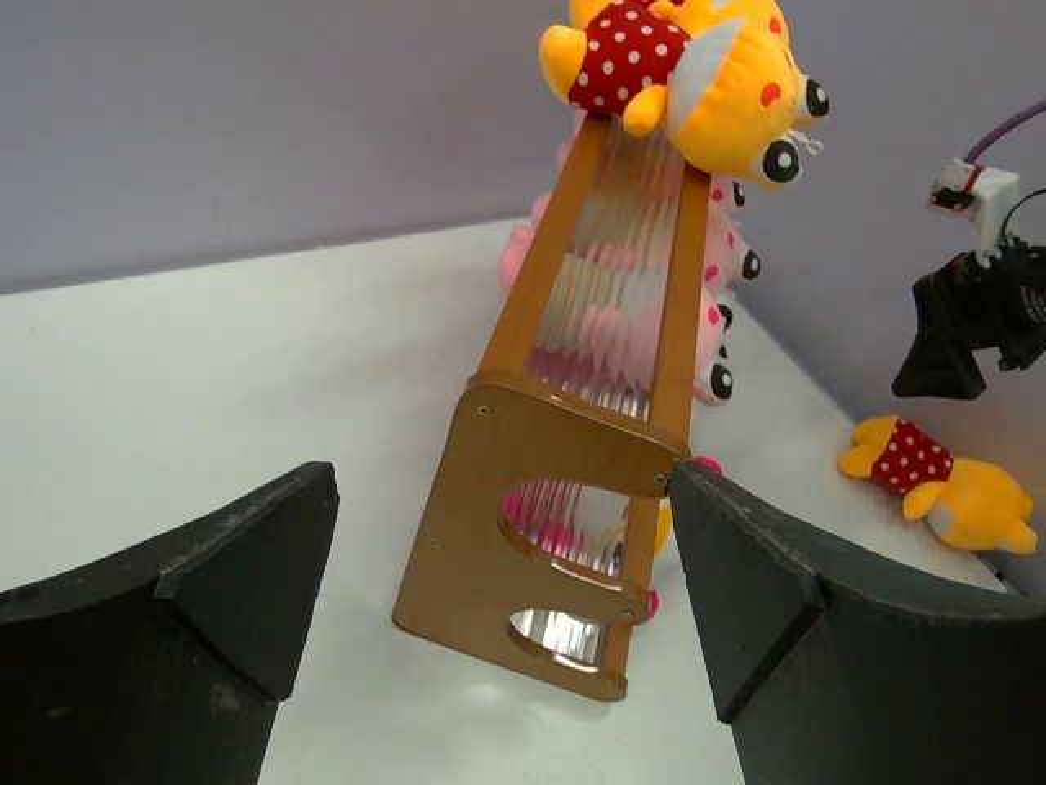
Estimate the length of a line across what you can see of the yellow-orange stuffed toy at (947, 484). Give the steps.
True size: about 8.3 cm
Edge pixels: (928, 522), (961, 458)
Size in pixels = sqrt((961 - 928)^2 + (522 - 458)^2) = 72 px
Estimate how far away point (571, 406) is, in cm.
27.6
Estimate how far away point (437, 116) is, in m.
0.689
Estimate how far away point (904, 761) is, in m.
0.064
